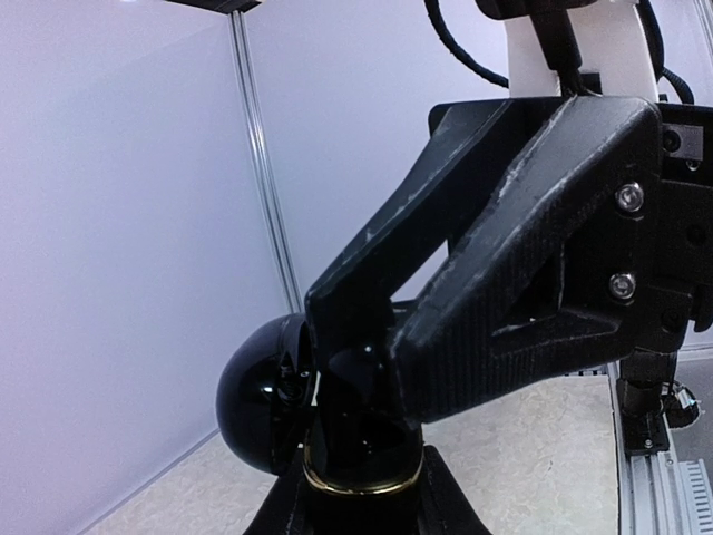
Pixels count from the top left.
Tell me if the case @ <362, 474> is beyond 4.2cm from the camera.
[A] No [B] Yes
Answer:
[B] Yes
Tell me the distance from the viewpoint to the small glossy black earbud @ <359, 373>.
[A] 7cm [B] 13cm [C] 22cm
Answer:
[A] 7cm
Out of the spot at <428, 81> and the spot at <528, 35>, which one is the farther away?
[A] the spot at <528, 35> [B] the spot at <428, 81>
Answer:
[B] the spot at <428, 81>
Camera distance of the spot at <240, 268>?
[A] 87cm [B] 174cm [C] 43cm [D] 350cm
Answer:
[A] 87cm
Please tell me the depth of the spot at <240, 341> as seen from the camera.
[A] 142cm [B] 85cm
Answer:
[B] 85cm
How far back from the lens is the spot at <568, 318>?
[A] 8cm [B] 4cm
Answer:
[A] 8cm
